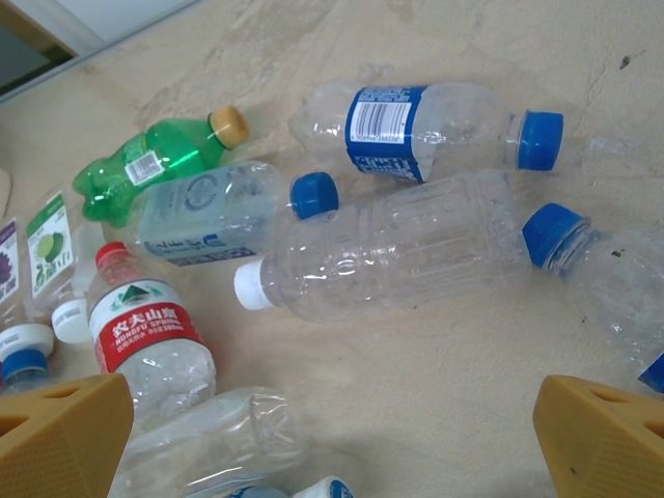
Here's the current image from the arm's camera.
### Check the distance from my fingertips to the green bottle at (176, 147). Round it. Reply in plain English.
The green bottle at (176, 147) is located 28 centimeters from the end effector's fingertips.

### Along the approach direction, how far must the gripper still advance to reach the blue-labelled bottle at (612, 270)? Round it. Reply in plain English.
The approach-axis offset between the TCP and the blue-labelled bottle at (612, 270) is 7 centimeters.

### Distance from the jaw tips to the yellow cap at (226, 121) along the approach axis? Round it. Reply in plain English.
To be level with the yellow cap at (226, 121), the gripper must still advance 25 centimeters.

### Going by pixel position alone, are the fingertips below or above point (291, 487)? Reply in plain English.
In the image, the fingertips are above point (291, 487).

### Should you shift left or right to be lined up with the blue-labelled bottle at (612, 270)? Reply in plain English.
For alignment with the blue-labelled bottle at (612, 270), the direction of travel is right.

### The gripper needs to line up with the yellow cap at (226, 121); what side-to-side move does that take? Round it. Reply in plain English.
With respect to the gripper tips, the lateral displacement of the yellow cap at (226, 121) is 8 centimeters left.

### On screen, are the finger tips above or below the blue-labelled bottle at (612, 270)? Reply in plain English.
The finger tips appear below the blue-labelled bottle at (612, 270) in the image.

